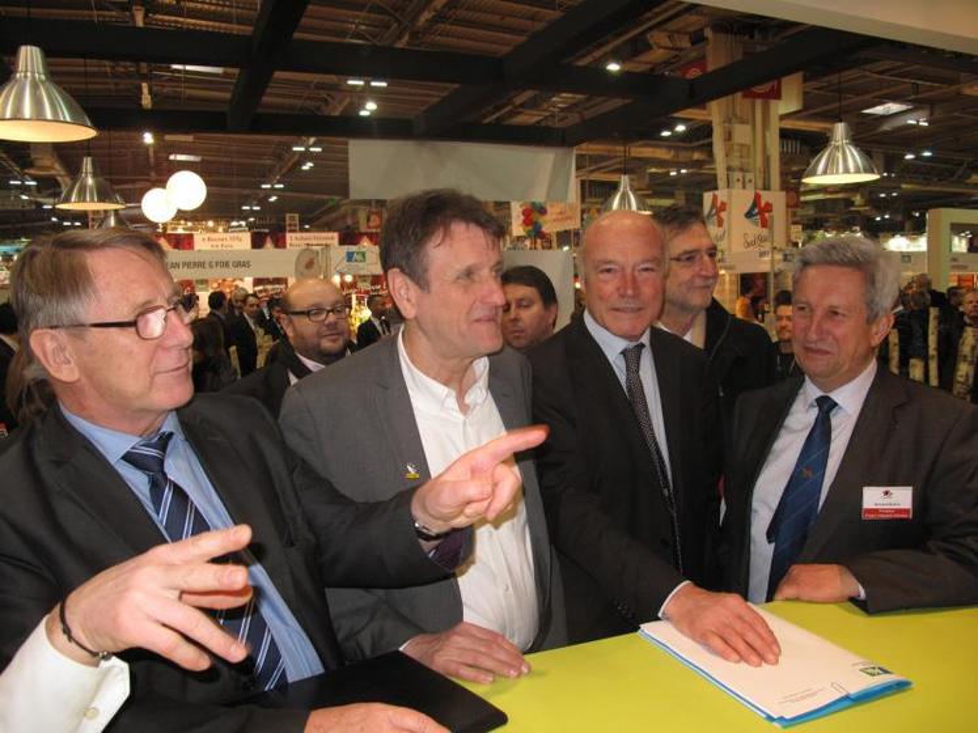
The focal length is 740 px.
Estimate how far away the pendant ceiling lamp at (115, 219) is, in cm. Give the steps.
Endpoints: (97, 225), (130, 223)
Physical span ≈ 35.6 cm
Span in the image = sqrt((130 - 97)^2 + (225 - 223)^2) = 33 px
Depth = focal length * physical span / span in the image = 740 * 35.6 / 33 = 798.3 cm
